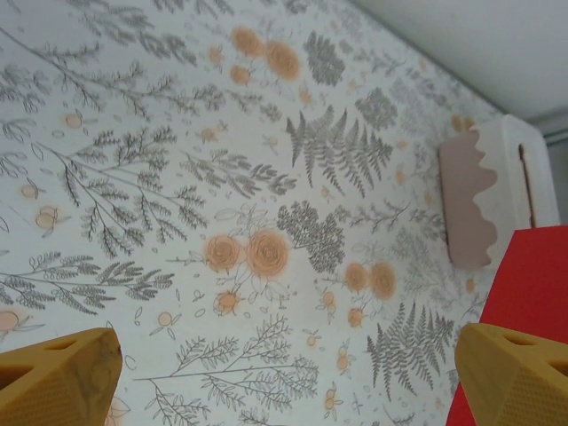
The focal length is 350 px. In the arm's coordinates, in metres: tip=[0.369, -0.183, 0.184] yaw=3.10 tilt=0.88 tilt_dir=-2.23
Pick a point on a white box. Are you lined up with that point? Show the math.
White box: at (497, 196)
Spot straight below the gripper: (139, 317)
Offset right in the image ≈ 0.371 m
Offset up in the image ≈ 0.121 m
Image right, in the arm's axes = (cos(yaw), sin(yaw)) = (cos(3.10), sin(3.10)) = (-0.999, 0.042)
Image up, in the arm's axes = (-sin(yaw), cos(yaw)) = (-0.042, -0.999)
Move = offset right · image right + offset up · image up = 0.371 · (-0.999, 0.042) + 0.121 · (-0.042, -0.999) = (-0.376, -0.105) m
Target = tip + move = (0.369, -0.183) + (-0.376, -0.105) = (-0.007, -0.288) m
Distance to move = √((-0.376)² + (-0.105)²) = 0.390 m
Lined up (within 0.02 m)? 0.390 ≥ 0.02, so no
